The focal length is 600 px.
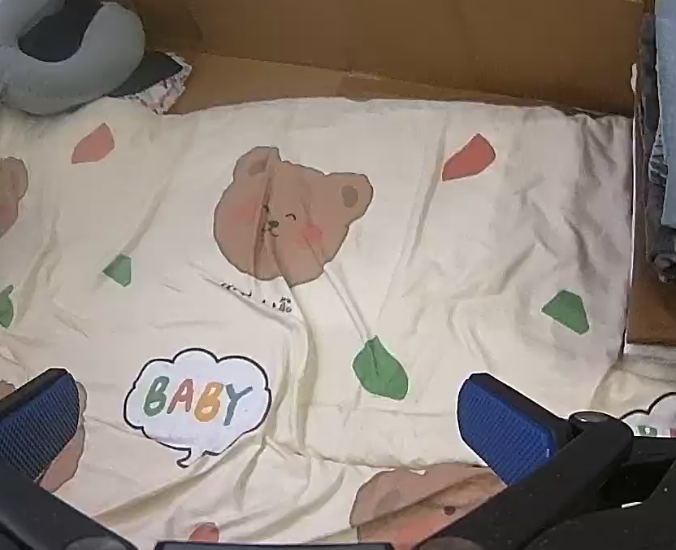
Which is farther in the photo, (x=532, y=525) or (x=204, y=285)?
(x=204, y=285)

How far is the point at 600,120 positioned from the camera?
28.27 inches

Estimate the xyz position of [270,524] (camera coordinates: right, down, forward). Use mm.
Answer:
(-62, 246, 559)

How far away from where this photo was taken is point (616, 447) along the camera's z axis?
8.2 centimetres

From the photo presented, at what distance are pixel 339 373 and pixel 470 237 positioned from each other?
21.3 centimetres

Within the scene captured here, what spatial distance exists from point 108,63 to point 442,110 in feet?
1.75

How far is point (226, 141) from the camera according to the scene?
844 mm

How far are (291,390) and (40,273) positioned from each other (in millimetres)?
422

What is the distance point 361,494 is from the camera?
0.56 meters

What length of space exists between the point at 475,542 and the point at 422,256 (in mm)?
627

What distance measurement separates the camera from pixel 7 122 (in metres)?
0.87

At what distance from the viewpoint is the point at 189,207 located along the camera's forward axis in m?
0.80

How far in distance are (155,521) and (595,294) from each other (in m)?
0.52

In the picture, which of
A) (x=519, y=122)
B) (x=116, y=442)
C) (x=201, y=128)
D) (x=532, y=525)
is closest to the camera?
(x=532, y=525)

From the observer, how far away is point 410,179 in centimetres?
74.3

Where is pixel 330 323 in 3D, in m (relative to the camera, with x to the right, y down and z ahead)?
(-0.008, 0.054, 0.671)

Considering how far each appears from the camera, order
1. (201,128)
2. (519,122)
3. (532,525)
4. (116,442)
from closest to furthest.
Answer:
(532,525) → (116,442) → (519,122) → (201,128)

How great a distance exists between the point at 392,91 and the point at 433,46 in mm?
97

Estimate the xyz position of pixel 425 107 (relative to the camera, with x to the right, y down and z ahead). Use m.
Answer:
(0.122, -0.227, 0.804)

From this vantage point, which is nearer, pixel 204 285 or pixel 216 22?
pixel 204 285

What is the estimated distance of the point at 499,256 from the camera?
65.8 cm

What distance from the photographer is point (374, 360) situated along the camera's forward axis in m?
0.64

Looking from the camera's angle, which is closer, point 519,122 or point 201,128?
point 519,122
